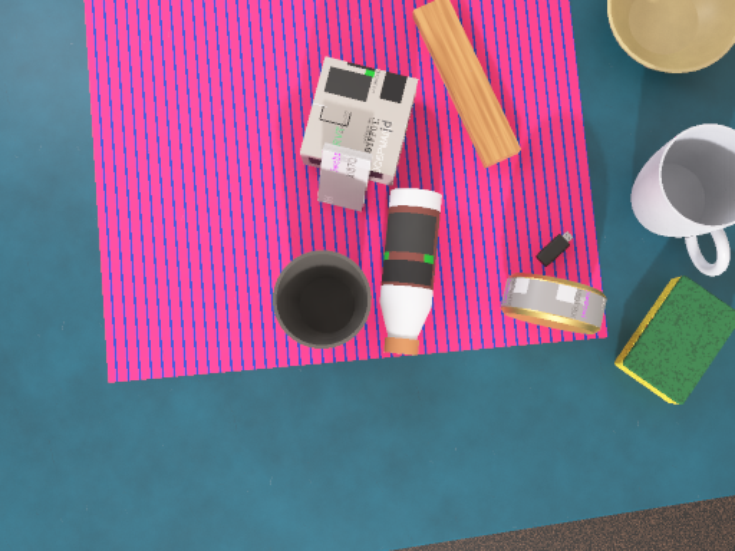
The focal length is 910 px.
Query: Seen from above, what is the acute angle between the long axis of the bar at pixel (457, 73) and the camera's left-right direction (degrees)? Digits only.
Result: 65
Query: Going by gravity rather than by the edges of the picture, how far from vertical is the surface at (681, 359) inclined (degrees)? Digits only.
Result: 90
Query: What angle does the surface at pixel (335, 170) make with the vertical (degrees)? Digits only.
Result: 27
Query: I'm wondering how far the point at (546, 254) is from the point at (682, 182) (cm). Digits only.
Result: 14
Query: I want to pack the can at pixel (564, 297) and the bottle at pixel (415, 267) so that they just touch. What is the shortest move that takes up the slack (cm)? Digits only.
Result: 6
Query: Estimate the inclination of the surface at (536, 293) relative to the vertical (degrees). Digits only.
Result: 59
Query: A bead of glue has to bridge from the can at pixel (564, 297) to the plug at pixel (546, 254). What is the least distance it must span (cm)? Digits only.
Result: 2
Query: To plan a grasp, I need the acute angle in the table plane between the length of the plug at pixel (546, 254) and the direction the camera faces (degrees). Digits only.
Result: 51
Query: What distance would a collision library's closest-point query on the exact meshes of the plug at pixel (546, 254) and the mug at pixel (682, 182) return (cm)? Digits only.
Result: 6
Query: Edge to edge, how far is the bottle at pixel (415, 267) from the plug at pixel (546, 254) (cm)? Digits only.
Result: 9
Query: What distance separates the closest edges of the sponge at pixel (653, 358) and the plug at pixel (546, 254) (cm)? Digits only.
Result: 9
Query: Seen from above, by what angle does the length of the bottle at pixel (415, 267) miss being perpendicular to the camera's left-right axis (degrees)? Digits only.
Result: 9
